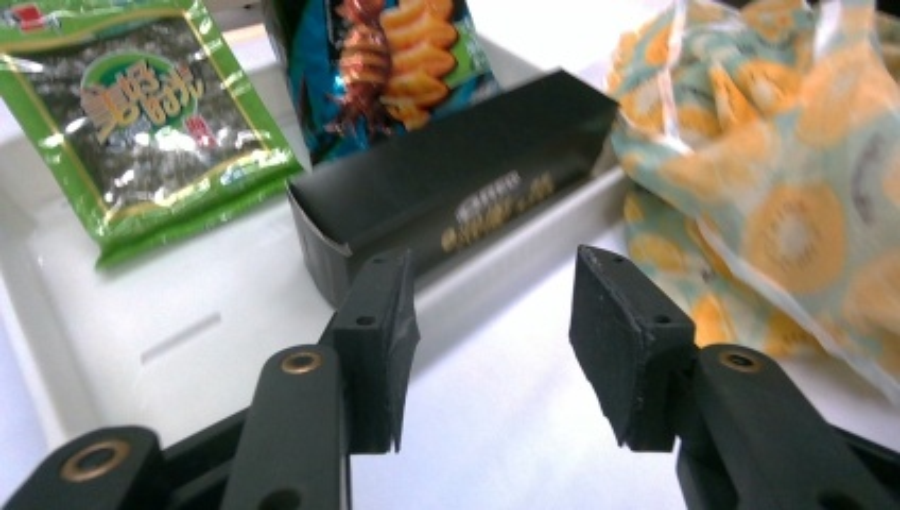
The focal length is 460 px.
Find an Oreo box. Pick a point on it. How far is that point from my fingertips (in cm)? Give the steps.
Where the fingertips would meet: pixel (489, 285), depth ≈ 11.4 cm
Oreo box: pixel (425, 194), depth ≈ 20.2 cm
Ahead = object depth − fingertip depth = 20.2 − 11.4 = 8.8 cm
Right of the fingertips ≈ -2.1 cm
Down from the fingertips ≈ -3.4 cm
Distance = √(ahead² + right² + down²) = √(8.8² + (-2.1)² + (-3.4)²) = 9.7 cm
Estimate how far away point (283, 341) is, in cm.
21.1
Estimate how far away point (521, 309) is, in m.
0.235
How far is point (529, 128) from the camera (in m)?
0.241
